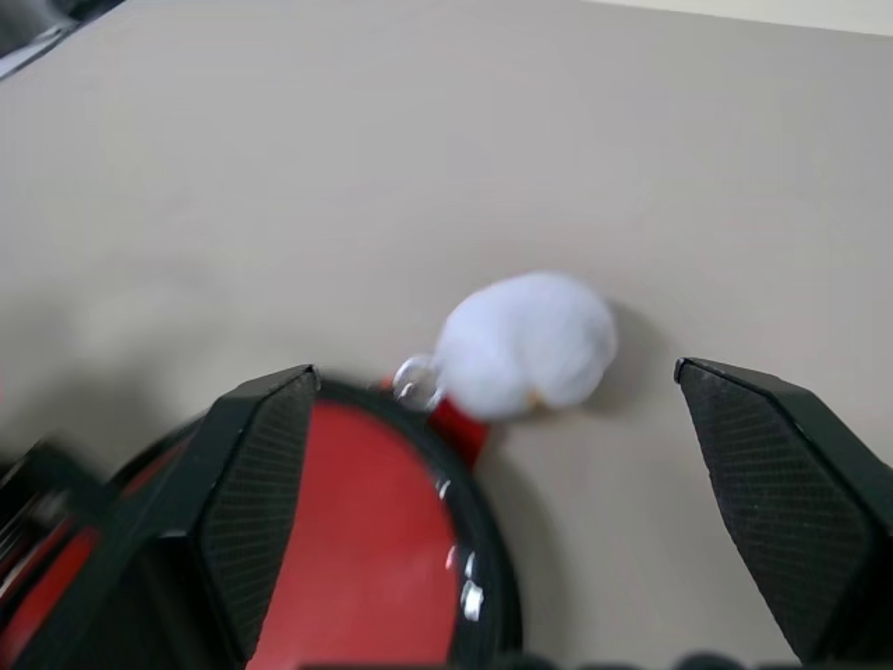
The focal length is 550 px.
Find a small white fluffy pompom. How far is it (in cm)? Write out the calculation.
Position in the image: (526, 342)
Endpoints: (429, 363), (615, 327)
Size in pixels = √((615 - 429)² + (363 - 327)²) = 189 px
Real size ≈ 7.4 cm
Depth = focal length × real size / size in pixels = 550 × 7.4 / 189 = 21.5 cm
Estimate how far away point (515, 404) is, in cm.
20.0
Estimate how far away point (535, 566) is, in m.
0.184
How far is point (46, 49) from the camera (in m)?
0.577
